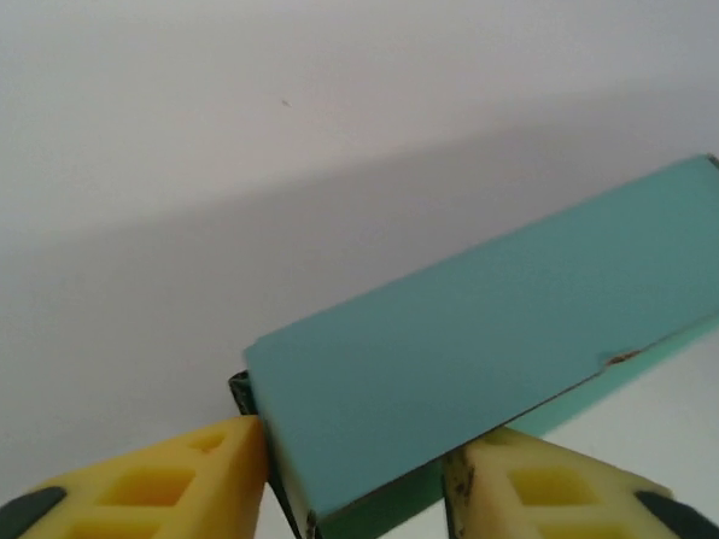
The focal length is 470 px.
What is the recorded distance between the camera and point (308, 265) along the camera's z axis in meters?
0.210

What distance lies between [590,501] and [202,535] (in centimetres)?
5.1

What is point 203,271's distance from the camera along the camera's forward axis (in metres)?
0.199

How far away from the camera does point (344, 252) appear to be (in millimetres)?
215

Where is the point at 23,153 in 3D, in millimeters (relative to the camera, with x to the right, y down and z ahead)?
(-145, -50, 197)

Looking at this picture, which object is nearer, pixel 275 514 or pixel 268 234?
pixel 275 514

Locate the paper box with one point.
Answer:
[483, 327]

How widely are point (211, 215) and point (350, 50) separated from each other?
0.118 metres

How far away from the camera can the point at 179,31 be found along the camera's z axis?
0.230 m

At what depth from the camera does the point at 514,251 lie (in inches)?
3.96

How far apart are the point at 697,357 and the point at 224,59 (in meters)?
0.278

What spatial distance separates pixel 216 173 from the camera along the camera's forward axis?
21.3cm

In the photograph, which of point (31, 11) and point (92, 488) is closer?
point (92, 488)

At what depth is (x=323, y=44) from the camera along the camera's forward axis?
0.246 meters

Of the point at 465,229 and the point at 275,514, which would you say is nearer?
the point at 275,514

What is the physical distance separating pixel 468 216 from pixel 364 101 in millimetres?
79

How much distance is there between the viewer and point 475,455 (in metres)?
0.074

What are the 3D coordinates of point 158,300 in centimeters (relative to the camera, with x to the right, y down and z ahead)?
(-8.3, 1.3, 19.2)
